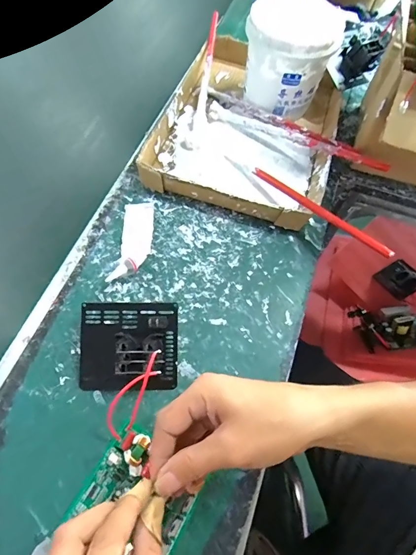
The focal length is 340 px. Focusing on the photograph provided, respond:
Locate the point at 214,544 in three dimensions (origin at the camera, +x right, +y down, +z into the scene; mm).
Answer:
(6, 233, 293)

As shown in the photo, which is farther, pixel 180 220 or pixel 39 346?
pixel 180 220

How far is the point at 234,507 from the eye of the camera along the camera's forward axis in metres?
0.30

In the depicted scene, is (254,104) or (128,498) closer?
(128,498)

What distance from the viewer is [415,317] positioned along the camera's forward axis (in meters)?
0.86

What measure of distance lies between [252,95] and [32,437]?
53.2 cm

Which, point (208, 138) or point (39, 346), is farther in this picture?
point (208, 138)

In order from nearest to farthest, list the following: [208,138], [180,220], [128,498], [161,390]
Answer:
[128,498]
[161,390]
[180,220]
[208,138]

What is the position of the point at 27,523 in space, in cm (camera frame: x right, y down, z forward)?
(-15.7, 21.4, 29.3)

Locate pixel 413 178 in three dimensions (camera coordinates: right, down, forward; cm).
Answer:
(28.1, -13.5, 45.9)

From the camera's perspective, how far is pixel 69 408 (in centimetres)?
33.4

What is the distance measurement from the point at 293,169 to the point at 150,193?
0.681 ft

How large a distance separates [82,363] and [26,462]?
0.10m

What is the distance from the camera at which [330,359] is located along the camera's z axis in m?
0.85

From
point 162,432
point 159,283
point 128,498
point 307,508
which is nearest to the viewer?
point 128,498

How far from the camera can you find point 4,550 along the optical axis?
0.936ft

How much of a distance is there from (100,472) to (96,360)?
0.10 m

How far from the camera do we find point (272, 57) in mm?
444

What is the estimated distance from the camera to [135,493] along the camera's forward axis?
0.718ft

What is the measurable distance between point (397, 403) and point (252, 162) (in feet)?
1.15

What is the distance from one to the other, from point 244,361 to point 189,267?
12.8 centimetres

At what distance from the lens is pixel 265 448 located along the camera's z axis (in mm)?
216

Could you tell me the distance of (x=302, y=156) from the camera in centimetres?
49.8
